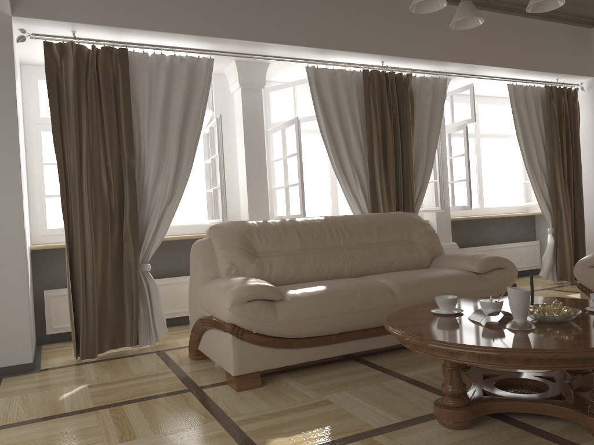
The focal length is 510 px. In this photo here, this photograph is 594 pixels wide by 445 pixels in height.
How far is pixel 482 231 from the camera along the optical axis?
6.25 metres

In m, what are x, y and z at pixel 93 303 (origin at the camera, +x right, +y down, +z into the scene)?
(-1.40, 0.56, 3.54)

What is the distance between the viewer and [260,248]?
3.40 m

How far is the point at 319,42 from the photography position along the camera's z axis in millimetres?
4299

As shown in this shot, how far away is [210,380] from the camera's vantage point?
9.51 feet

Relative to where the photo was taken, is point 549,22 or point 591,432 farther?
point 549,22

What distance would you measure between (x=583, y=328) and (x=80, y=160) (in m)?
3.19

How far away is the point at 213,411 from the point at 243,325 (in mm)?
448

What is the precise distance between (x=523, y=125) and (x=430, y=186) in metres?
1.23

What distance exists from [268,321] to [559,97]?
4.70 metres

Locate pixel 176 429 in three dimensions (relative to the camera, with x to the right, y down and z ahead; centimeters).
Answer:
(-52, 90, 223)

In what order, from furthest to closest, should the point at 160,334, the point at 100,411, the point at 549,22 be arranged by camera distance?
the point at 549,22, the point at 160,334, the point at 100,411

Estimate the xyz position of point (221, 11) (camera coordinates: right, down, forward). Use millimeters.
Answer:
(-578, -1610, 3929)

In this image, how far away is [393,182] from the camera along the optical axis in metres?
4.76

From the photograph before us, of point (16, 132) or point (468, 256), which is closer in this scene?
point (16, 132)

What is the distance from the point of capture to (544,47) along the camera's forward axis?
549 centimetres

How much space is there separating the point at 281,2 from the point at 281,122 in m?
1.21

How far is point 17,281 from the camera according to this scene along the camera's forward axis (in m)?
3.29

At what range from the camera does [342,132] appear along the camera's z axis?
179 inches

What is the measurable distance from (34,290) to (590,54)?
6.19m

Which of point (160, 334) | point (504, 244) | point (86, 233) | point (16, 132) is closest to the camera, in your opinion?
point (16, 132)

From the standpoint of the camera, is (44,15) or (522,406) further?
(44,15)

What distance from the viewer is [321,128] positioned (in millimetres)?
4502
